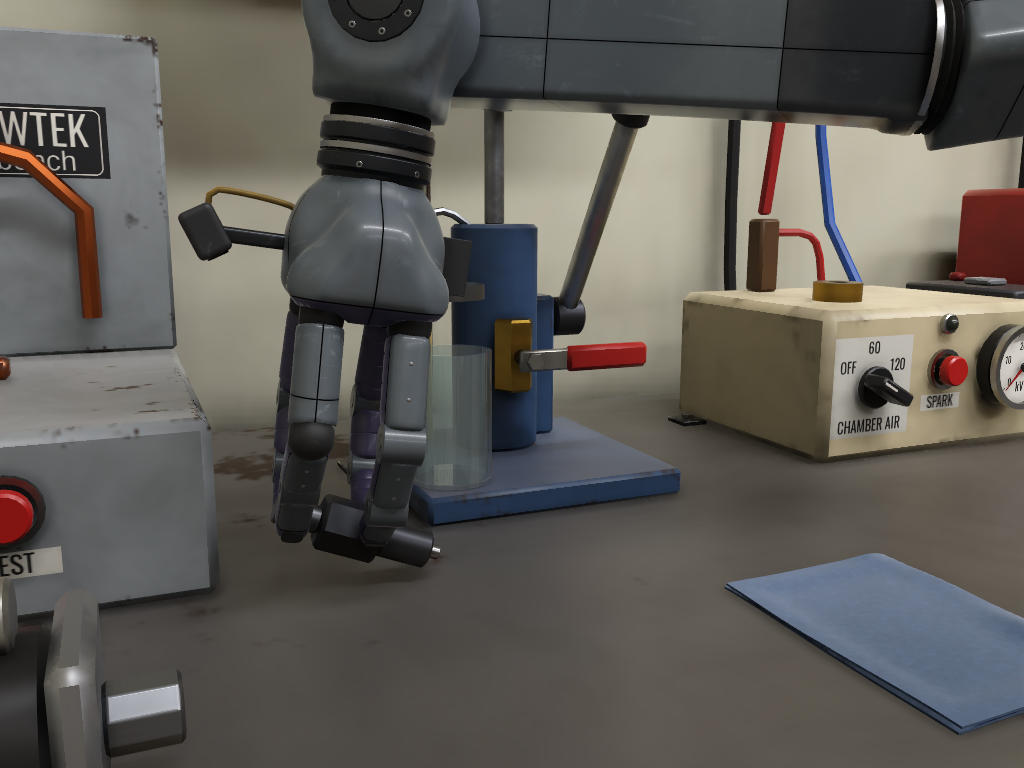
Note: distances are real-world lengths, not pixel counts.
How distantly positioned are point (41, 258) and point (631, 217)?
0.611 meters

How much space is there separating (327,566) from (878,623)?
30.9 cm

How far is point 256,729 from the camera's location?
1.231 feet

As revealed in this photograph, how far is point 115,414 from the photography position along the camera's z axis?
49.9cm

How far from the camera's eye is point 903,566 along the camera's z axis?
0.544 meters

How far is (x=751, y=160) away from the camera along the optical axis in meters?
1.095

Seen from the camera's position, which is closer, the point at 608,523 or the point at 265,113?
the point at 608,523

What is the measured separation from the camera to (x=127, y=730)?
0.308 meters

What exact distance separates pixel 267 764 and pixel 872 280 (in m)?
1.059

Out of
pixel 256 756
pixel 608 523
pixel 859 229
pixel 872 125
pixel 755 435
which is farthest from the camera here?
pixel 859 229

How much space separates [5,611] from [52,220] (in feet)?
1.591

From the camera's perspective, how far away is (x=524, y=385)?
2.330ft

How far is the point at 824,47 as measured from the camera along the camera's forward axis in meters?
0.491

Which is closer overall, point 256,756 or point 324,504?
point 256,756

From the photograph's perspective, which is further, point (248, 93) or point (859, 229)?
point (859, 229)

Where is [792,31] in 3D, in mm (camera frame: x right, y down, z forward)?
(150, -189, 492)

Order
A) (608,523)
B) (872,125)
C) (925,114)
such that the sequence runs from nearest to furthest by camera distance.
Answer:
(925,114)
(872,125)
(608,523)

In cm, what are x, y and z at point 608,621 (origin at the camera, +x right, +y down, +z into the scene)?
(5.0, 12.3, 47.6)

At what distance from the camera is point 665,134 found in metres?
1.044

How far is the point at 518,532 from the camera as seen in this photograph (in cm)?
60.9

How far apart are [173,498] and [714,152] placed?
0.792 meters

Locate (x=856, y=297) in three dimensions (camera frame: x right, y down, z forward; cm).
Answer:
(31.2, -7.8, 83.0)

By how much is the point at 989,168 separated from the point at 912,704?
107.2 cm
